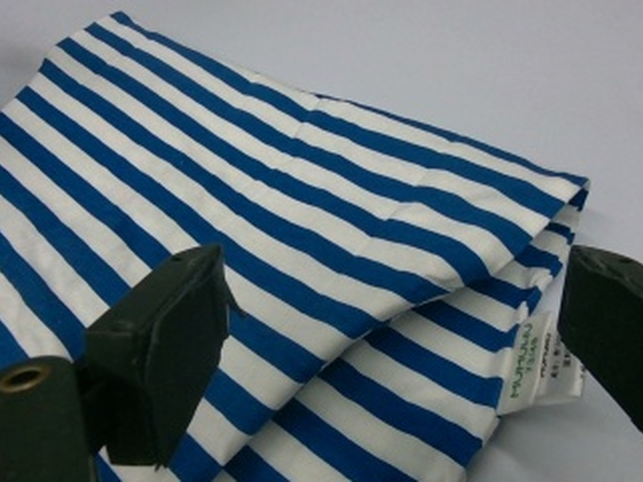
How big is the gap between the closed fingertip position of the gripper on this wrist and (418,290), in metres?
0.03

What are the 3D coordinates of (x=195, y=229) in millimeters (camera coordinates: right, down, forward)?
(-52, -5, 186)

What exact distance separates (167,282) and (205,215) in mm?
113

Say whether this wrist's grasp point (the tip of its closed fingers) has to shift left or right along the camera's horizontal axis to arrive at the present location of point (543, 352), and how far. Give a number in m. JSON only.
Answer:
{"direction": "right", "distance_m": 0.045}

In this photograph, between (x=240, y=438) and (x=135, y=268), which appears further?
(x=135, y=268)

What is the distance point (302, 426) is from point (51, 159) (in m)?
0.18

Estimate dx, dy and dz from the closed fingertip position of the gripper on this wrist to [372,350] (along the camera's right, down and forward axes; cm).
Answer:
(0.0, 2.8, 3.4)

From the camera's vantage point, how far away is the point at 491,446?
12.4 cm

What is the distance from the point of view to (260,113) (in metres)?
0.21

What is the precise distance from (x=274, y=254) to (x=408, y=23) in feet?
0.64

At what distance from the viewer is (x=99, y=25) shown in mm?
269

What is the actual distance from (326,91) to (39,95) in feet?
0.52

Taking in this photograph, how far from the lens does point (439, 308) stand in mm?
151

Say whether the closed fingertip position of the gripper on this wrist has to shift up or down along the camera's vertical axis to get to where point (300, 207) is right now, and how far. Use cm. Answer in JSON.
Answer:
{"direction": "up", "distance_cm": 2.2}

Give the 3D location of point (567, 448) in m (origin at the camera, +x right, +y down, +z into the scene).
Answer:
(0.071, 0.060, 0.120)

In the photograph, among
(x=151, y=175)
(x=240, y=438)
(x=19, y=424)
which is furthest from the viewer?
(x=151, y=175)

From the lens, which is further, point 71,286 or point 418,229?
point 71,286

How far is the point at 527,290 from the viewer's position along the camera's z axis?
15.0cm

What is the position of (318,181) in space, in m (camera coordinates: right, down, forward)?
(-0.001, -0.025, 0.182)

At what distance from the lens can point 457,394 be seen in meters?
0.13

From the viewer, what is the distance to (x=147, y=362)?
0.07m

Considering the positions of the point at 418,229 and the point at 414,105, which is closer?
the point at 418,229

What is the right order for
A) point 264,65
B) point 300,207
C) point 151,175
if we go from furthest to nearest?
point 264,65 → point 151,175 → point 300,207

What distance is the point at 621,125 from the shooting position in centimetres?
19.6

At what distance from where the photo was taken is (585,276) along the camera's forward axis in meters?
0.08

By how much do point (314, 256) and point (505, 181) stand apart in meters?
0.07

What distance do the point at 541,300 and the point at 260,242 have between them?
0.352ft
